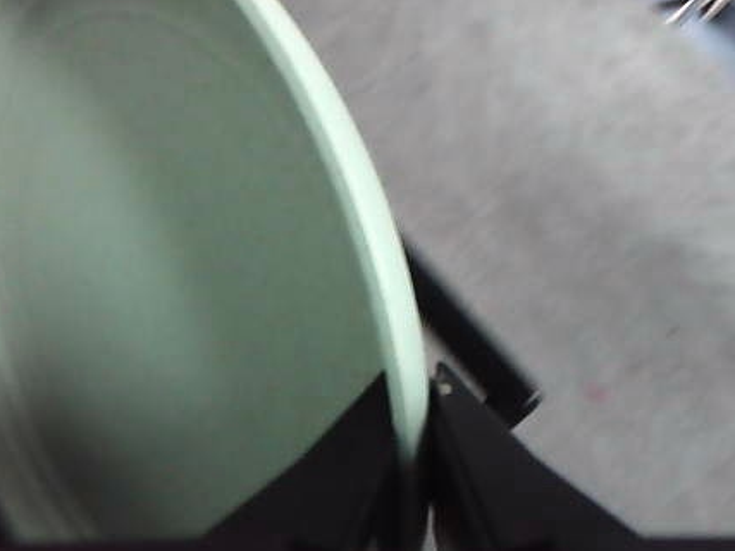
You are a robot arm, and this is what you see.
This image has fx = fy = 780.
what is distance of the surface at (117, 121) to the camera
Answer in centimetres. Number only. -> 17.0
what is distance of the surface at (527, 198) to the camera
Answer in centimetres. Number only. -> 48.0
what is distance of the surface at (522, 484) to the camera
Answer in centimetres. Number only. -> 9.0
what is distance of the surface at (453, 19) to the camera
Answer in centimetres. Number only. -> 57.6
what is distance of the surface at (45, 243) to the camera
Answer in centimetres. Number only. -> 19.5
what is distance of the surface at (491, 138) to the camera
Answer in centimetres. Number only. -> 50.3
